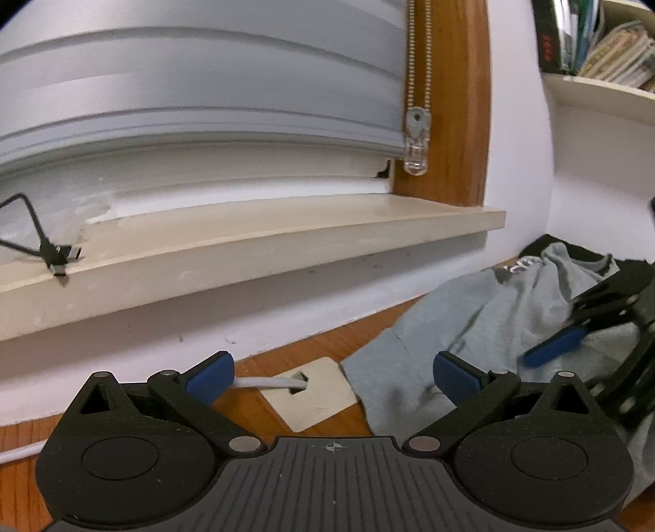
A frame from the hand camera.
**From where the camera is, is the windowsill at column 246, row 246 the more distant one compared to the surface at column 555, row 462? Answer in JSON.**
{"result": true}

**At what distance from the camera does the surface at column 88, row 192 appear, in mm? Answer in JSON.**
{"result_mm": 182}

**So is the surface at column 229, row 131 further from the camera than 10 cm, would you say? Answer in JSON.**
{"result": true}

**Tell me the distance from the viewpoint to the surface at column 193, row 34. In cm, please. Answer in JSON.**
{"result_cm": 17.6}

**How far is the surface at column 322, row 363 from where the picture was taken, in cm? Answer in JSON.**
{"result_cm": 23.7}

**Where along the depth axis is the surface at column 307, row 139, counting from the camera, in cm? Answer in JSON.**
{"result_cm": 28.1}

